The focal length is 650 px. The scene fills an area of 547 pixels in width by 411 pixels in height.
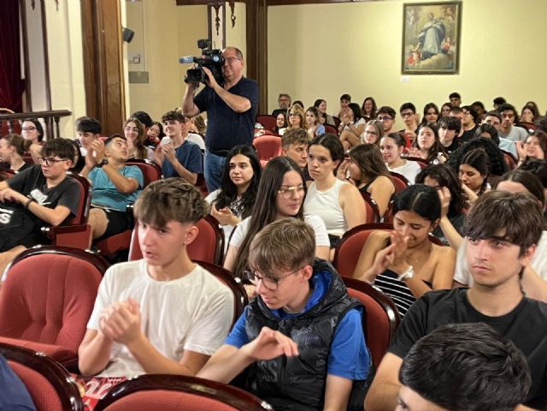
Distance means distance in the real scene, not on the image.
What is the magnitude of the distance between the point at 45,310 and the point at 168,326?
2.31ft

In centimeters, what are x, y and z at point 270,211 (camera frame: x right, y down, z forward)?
(-1, 3, 290)

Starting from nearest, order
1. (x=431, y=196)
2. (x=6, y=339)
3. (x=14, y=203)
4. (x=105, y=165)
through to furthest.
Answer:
(x=6, y=339), (x=431, y=196), (x=14, y=203), (x=105, y=165)

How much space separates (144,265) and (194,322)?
0.88 feet

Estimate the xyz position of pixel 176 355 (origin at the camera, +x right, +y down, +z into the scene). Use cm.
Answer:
(-31, 47, 206)

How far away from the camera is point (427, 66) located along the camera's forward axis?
12.1 meters

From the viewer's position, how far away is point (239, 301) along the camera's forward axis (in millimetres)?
2145

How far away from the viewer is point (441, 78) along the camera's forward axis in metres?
12.1

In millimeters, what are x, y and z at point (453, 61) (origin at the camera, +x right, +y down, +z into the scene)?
(3314, -2653, 12055)

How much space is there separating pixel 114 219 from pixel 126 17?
6.68 meters

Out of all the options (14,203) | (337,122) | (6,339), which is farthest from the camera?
(337,122)

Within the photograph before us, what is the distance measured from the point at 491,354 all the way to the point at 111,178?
12.9 feet

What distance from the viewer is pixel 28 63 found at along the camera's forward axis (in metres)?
8.55

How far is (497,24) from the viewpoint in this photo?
1175 cm

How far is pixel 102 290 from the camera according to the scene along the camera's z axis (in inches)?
84.5

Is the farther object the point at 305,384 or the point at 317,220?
the point at 317,220

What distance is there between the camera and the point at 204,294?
2070mm

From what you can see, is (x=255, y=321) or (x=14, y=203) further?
(x=14, y=203)

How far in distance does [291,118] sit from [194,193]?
604cm

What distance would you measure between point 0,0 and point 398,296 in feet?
27.5

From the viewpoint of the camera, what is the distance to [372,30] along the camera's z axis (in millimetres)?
12305

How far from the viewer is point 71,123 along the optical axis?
8.12 meters

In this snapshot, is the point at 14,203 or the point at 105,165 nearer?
the point at 14,203
